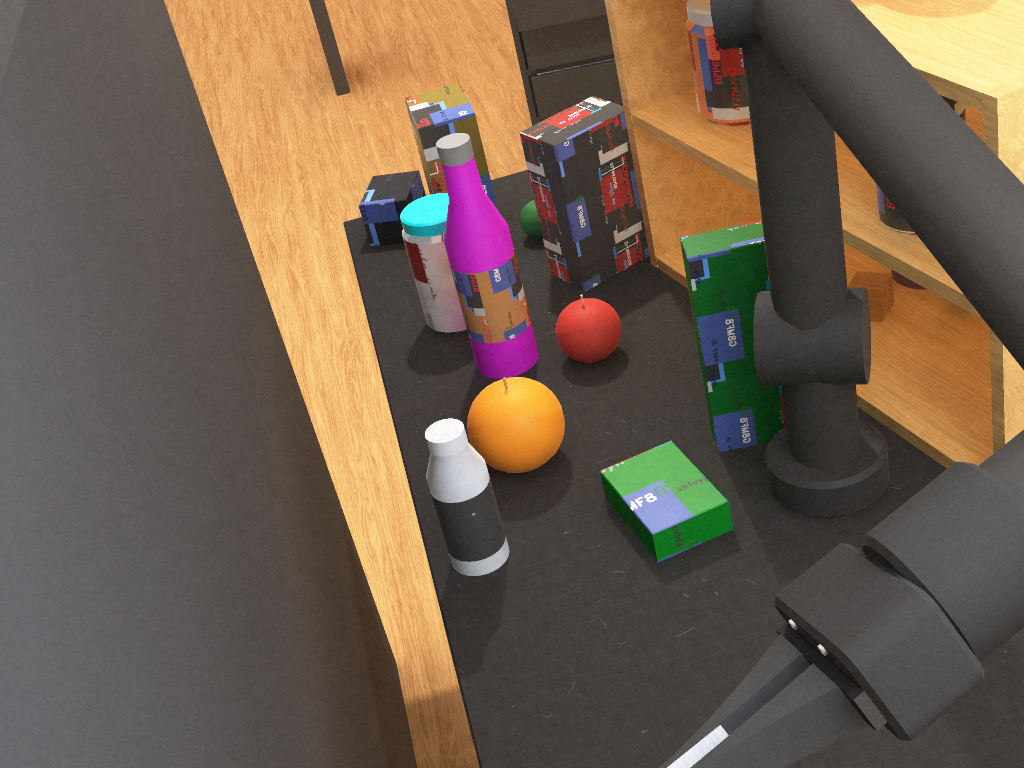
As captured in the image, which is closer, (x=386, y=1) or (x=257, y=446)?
(x=257, y=446)

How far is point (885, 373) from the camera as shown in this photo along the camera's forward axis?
47.38 inches

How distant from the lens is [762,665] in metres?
0.604

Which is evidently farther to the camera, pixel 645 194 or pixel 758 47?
pixel 645 194

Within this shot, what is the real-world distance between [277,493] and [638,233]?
18.10 inches

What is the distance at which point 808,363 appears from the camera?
1.020 meters

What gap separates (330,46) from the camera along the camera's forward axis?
3.924 meters

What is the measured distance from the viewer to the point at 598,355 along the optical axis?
4.297 feet

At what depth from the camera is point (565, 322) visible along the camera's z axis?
51.49 inches

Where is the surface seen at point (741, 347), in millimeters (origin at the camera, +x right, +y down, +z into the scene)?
(180, -29, 1127)

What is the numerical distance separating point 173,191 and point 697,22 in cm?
47.2

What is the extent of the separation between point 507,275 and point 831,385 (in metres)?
0.358

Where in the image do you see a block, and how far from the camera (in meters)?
[876, 292], 1.251 meters

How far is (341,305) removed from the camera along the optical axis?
2998mm

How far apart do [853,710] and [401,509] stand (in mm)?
1853

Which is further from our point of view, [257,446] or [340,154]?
[340,154]

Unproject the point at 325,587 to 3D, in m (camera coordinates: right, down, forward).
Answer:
(-0.185, 0.202, 1.424)

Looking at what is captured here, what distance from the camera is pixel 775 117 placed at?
936mm
